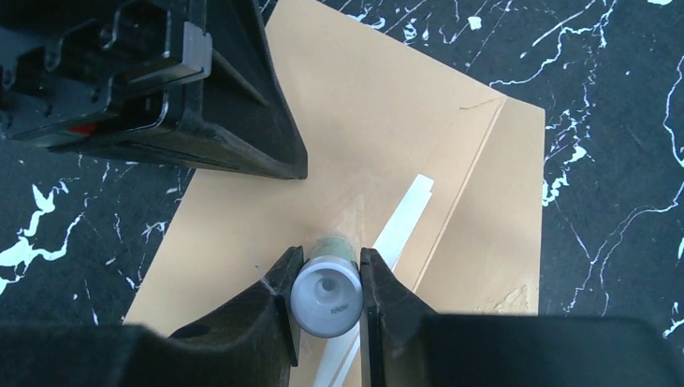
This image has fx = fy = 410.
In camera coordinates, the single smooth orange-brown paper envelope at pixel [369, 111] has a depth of 18 cm.
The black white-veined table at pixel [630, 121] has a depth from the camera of 18 cm.
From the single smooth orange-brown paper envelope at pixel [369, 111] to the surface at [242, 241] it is 8 cm.
